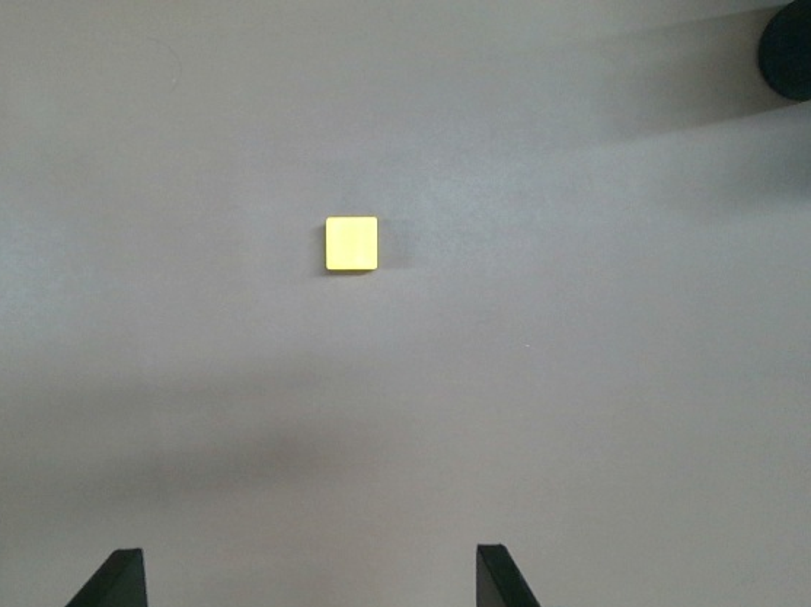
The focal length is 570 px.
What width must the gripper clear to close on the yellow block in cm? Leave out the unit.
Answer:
4.9
